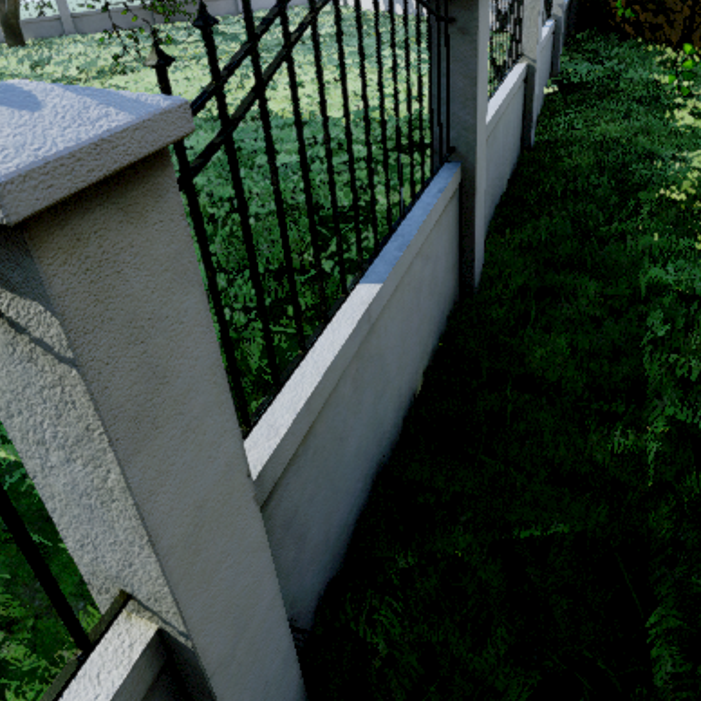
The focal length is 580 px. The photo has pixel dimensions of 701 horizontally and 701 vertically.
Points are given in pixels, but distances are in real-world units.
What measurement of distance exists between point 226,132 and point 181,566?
1178mm

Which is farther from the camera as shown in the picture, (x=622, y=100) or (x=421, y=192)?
(x=622, y=100)

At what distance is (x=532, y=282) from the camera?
16.7 feet

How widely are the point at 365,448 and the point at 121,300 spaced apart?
2.23m

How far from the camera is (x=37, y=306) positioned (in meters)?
1.03

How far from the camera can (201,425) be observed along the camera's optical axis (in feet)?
4.94

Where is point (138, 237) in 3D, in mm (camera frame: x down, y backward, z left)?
(-236, -1158, 436)

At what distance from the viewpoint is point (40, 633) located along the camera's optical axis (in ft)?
9.82

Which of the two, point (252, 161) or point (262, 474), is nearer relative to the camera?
point (262, 474)

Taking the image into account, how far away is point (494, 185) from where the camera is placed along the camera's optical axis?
5.94 meters

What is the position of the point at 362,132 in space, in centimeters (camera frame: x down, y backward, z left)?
(-333, -840, -18)

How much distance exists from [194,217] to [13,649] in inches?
85.6

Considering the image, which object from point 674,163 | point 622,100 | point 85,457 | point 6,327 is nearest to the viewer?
point 6,327

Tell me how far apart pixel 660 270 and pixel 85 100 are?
4.80 meters

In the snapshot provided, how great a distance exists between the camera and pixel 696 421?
3.54 metres

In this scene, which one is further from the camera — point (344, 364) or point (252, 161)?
point (252, 161)

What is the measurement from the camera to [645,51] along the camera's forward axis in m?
10.9

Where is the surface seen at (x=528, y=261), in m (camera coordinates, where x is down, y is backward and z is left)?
(-0.85, -5.29, -1.64)

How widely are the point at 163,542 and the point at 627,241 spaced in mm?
5148

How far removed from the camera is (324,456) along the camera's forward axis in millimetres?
2681

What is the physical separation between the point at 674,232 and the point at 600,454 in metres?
3.16

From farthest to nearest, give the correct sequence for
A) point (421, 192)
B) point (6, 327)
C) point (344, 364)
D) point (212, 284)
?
point (421, 192) → point (344, 364) → point (212, 284) → point (6, 327)

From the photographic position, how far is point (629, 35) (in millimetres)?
11443
